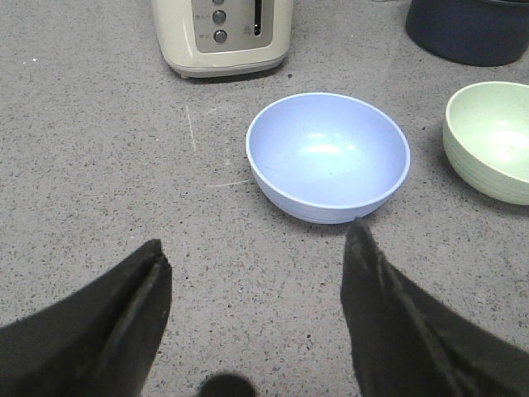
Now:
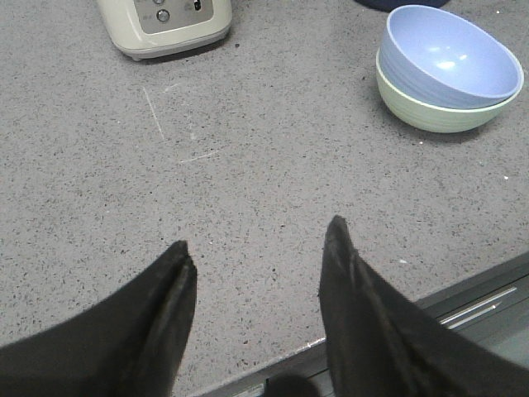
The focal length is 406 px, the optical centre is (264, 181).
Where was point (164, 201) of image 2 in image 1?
[194, 234]
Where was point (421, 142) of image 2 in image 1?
[485, 209]
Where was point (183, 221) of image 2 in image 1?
[212, 260]
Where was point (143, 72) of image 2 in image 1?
[189, 91]
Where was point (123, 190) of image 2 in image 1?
[152, 216]
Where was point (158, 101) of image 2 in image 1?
[201, 123]
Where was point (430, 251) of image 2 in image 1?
hidden
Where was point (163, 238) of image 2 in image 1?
[188, 277]
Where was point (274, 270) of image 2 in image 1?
[308, 336]
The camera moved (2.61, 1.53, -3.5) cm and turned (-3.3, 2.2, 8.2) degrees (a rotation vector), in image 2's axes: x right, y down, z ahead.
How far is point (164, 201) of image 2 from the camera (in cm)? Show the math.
In image 1: (194, 234)
Lens distortion: small
Without the rotation = (194, 234) rotated by (3.3, -2.2, -8.2) degrees = (185, 221)
Parallax in x = 185 − 164 = 21 px
Pixels from centre = 185 − 264 = -79 px
Depth = (focal length × move right − pixels from centre × move ahead) ÷ parallax = (406 × 2.61 − (-79) × (-3.5)) ÷ 21 = (1059.66 − 276.5) ÷ 21 = 783.16 ÷ 21 = 37.3 cm
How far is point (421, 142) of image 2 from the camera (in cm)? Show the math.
In image 1: (485, 209)
Lens distortion: small
Without the rotation = (485, 209) rotated by (3.3, -2.2, -8.2) degrees = (465, 155)
Parallax in x = 465 − 421 = 44 px
Pixels from centre = 465 − 264 = 201 px
Depth = (focal length × move right − pixels from centre × move ahead) ÷ parallax = (406 × 2.61 − 201 × (-3.5)) ÷ 44 = (1059.66 − (-703.5)) ÷ 44 = 1763.16 ÷ 44 = 40.1 cm
